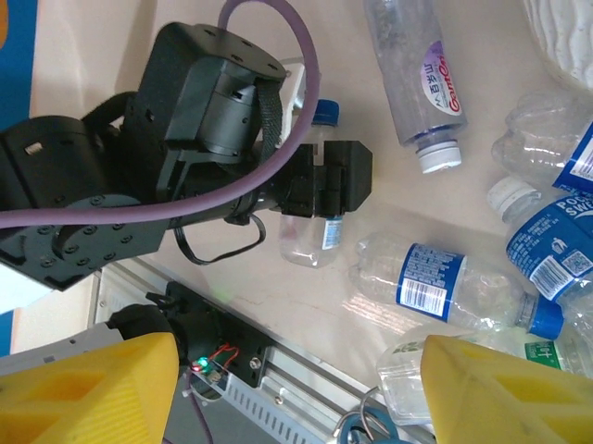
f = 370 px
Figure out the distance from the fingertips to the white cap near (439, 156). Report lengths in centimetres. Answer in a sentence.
That's about 23.9 centimeters.
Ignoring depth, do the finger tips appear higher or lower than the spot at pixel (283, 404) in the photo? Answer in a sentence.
In the photo, the finger tips appear higher than the spot at pixel (283, 404).
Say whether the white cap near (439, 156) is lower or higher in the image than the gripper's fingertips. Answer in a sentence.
In the image, the white cap near (439, 156) appears higher than the gripper's fingertips.
